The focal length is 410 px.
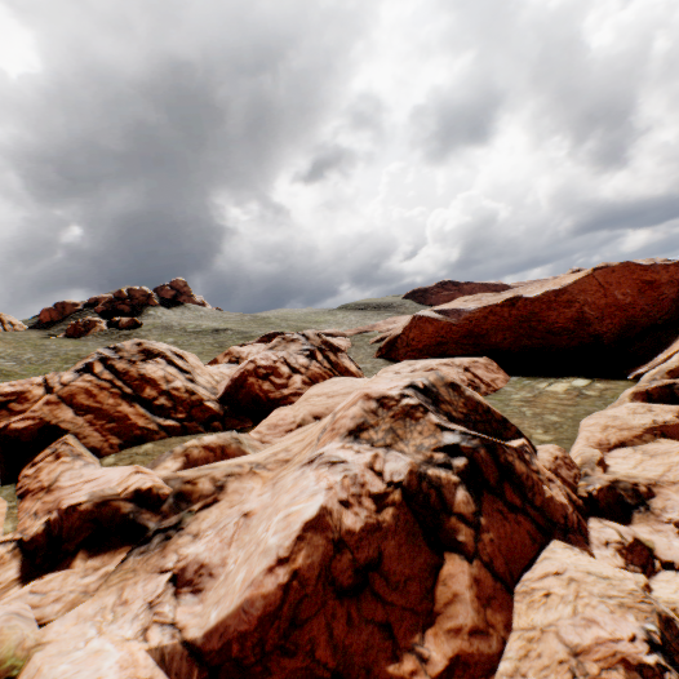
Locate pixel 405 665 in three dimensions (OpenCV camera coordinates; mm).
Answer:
(1493, 7349, 9571)

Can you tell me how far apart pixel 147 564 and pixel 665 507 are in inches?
771

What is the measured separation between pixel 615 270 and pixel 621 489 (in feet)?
118

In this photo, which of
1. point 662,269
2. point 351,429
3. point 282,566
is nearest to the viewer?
point 282,566

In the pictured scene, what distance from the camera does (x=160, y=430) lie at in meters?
29.7

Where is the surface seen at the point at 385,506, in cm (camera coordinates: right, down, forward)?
(133, 487, 1222)

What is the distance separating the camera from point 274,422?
29153mm

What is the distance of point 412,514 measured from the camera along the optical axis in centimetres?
1222

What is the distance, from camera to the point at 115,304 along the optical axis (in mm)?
79208

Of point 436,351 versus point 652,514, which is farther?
point 436,351

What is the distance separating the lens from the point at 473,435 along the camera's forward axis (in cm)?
1494

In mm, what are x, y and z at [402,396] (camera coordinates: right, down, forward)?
(2521, 2318, 16810)

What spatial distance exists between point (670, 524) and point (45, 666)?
67.0ft

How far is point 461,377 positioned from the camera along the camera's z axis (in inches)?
1340

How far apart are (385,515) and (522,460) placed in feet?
22.0

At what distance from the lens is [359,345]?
195 ft

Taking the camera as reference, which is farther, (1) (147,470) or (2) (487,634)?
(1) (147,470)

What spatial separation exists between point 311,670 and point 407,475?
18.0 feet

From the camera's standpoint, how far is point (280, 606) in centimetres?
925

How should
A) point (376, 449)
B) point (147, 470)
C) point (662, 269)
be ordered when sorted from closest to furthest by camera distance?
point (376, 449) → point (147, 470) → point (662, 269)

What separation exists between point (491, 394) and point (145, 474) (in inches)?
1087

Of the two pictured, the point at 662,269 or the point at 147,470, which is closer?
the point at 147,470

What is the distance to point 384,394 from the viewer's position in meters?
17.2
